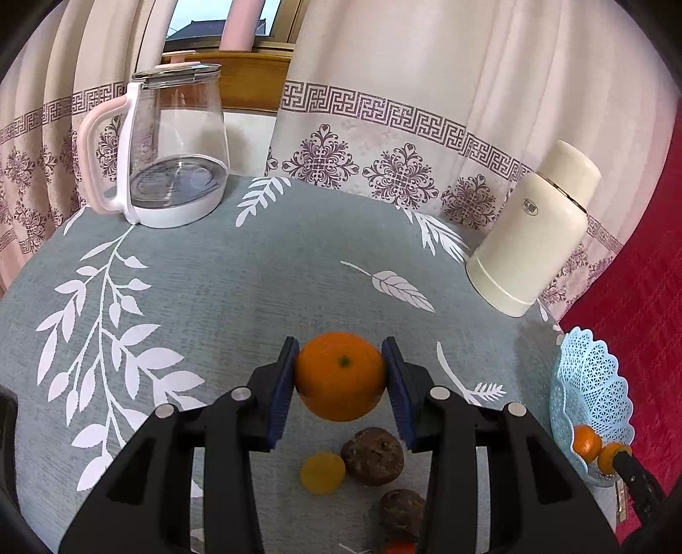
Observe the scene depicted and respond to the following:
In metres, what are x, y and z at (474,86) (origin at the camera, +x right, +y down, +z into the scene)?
(0.235, -0.333, 0.316)

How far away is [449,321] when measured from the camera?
264 millimetres

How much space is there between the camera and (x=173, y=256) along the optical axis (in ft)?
0.754

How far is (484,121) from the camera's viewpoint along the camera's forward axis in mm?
388

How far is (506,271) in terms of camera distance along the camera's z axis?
29.6 centimetres

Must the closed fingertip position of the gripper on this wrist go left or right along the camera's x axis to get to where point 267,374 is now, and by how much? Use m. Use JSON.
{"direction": "left", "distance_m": 0.026}

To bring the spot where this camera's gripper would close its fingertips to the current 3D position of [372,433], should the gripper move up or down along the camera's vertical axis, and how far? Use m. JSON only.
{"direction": "down", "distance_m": 0.064}

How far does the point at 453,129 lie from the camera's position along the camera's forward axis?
0.372m

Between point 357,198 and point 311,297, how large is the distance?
0.232 m

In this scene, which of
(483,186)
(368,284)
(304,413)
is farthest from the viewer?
(483,186)

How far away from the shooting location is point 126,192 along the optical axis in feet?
0.696

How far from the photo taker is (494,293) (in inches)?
12.31

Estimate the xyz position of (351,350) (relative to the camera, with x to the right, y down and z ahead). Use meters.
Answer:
(0.005, 0.028, 0.101)

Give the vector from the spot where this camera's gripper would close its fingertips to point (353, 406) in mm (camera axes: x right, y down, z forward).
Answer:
(6, 15, -37)

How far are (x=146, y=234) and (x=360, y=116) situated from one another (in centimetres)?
37.8

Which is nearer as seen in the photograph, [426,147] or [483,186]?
[426,147]

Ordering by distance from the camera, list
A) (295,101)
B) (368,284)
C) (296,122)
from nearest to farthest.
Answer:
1. (368,284)
2. (295,101)
3. (296,122)

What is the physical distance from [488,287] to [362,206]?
224 millimetres

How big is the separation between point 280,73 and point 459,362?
509mm

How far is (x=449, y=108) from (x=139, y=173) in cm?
47.4

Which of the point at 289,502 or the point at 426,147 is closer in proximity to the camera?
the point at 289,502

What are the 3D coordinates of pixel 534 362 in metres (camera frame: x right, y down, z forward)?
(0.248, 0.105, 0.252)

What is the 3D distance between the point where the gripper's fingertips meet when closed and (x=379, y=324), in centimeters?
11.3

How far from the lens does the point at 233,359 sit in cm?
17.6

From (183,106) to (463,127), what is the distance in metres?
0.428

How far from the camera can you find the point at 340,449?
149mm
